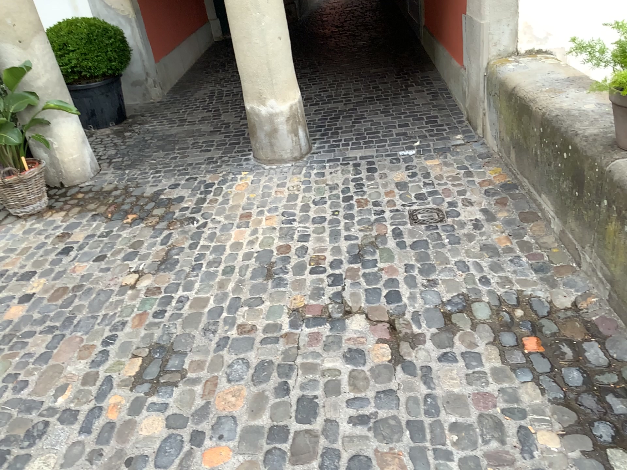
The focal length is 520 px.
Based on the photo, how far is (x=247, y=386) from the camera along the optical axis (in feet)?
6.72

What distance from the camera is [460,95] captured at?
4.25m

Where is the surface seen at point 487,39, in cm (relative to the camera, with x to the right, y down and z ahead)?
(117, -127, 340)

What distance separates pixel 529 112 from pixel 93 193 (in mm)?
3005

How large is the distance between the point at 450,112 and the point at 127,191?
2602 mm

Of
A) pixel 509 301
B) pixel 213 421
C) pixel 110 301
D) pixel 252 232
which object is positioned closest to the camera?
pixel 213 421

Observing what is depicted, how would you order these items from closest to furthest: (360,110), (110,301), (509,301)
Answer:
(509,301)
(110,301)
(360,110)

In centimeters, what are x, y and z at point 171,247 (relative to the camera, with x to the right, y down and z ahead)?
(-80, 7, 308)

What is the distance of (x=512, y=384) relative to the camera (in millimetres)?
1896

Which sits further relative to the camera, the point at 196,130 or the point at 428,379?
the point at 196,130

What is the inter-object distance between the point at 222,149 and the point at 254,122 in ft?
1.93

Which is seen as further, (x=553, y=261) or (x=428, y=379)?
(x=553, y=261)

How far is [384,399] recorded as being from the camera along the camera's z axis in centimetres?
191

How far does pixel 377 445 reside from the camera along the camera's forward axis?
68.5 inches

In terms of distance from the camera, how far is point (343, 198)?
328cm

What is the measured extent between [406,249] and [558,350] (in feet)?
3.01

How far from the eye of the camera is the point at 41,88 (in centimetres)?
370

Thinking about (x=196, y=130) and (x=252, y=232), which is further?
(x=196, y=130)

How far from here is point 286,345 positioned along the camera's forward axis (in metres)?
2.23

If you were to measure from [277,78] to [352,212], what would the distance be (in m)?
1.16

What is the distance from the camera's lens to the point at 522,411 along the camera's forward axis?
5.88ft

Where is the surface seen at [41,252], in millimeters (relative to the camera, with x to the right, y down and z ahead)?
(-1622, 102, 3191)

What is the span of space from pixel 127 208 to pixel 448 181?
7.05 feet
